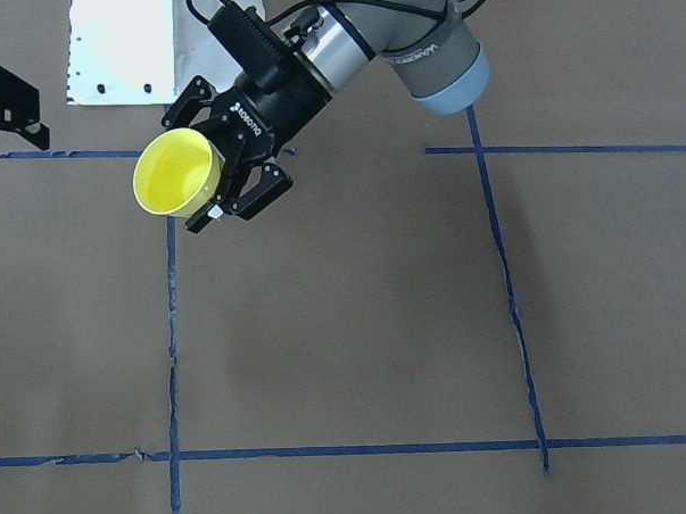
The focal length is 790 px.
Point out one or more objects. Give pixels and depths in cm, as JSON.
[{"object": "yellow cup", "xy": [172, 162], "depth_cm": 76.3}]
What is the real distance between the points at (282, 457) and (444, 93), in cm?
39.8
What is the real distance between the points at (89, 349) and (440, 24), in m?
0.48
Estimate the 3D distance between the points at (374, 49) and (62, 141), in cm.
46.6
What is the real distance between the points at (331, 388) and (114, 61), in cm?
52.7
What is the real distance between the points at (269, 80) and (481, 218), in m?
0.41
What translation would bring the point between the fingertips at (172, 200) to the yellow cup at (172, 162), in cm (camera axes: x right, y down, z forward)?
-0.1, -3.9, 0.9
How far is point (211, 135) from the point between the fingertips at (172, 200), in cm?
7.1
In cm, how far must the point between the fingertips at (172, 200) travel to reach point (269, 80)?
14.5
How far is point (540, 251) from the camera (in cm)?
96.4
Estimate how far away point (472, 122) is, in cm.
104.3
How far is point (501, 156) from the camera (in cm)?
101.6
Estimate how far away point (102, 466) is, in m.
0.83
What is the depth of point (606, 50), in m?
1.11
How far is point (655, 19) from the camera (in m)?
1.13
